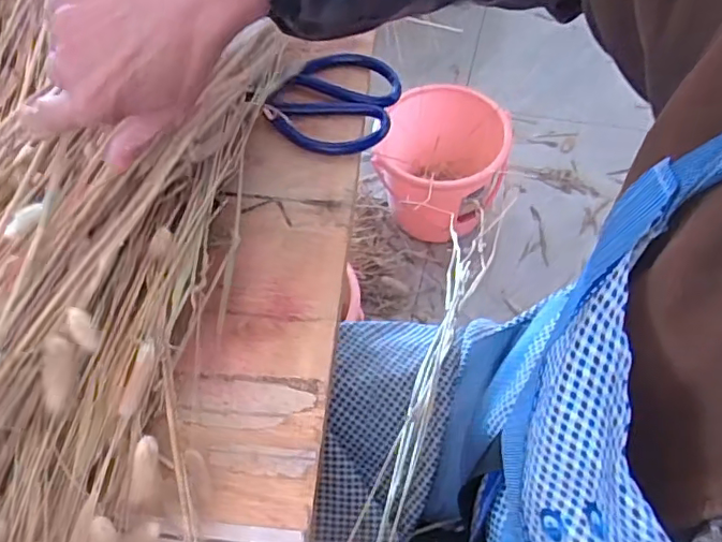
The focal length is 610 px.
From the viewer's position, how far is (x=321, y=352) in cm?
41.2

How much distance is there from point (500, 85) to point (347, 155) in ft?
2.978

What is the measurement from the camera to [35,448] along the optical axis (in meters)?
0.331

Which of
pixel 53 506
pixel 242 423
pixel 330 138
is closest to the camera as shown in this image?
pixel 53 506

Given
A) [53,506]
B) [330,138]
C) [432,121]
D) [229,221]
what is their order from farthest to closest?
[432,121]
[330,138]
[229,221]
[53,506]

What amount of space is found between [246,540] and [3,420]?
149 millimetres

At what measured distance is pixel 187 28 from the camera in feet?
0.962

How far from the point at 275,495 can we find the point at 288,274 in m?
0.156

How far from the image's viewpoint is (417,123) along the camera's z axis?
3.644ft

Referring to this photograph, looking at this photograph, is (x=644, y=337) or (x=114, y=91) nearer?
(x=644, y=337)

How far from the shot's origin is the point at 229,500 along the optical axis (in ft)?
1.191

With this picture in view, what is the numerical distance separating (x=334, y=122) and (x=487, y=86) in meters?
0.877

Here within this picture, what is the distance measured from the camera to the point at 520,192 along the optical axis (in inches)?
42.91

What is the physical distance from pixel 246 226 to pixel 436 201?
527mm

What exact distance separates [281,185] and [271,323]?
126mm

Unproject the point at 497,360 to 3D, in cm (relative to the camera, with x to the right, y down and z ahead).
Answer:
(11.1, 7.3, 49.6)

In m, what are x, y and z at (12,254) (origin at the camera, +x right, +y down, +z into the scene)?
(-0.194, -0.009, 0.335)

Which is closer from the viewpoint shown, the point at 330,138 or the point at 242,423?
the point at 242,423

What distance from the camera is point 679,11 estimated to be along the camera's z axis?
10.26 inches

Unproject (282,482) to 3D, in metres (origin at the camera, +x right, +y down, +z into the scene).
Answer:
(-0.048, 0.129, 0.368)

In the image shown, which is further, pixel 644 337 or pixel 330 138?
pixel 330 138

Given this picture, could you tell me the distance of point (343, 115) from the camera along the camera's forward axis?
52.2 cm

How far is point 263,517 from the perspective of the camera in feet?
1.171
